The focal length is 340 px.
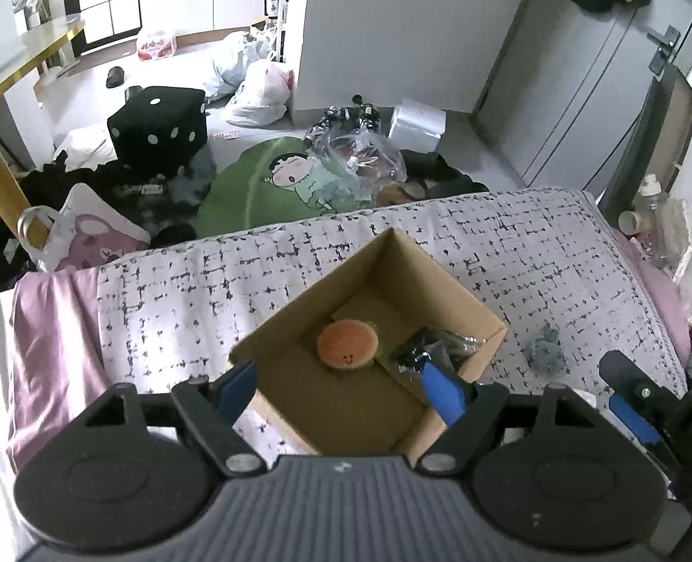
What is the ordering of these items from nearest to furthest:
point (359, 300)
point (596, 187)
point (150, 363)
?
point (150, 363) → point (359, 300) → point (596, 187)

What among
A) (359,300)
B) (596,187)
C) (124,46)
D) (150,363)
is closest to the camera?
(150,363)

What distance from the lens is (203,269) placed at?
0.350 m

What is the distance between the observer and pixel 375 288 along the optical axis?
37.5 cm

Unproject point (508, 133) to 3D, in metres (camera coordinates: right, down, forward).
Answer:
(0.736, -0.668, 1.276)

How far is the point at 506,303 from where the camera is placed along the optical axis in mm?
401

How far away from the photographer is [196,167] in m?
1.019

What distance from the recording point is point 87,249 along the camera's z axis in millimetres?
588

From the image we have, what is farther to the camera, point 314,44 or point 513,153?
point 513,153

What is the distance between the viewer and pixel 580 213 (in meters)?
0.524

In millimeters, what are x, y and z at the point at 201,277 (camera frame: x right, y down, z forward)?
(-159, -4, 345)

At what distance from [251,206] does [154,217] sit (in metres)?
0.311

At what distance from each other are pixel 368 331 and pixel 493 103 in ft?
4.896

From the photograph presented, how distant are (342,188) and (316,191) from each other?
0.084 m

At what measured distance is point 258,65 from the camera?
1.010 m

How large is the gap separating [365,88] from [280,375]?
1244 mm

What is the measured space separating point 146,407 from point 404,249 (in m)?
0.274

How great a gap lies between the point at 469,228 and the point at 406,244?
18.5 cm

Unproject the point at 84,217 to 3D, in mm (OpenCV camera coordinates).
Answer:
(-621, -154, 607)

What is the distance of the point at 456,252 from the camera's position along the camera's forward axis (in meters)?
0.423

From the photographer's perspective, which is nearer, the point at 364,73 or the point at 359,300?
the point at 359,300

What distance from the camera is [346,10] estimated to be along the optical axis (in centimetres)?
86.1

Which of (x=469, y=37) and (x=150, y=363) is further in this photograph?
(x=469, y=37)
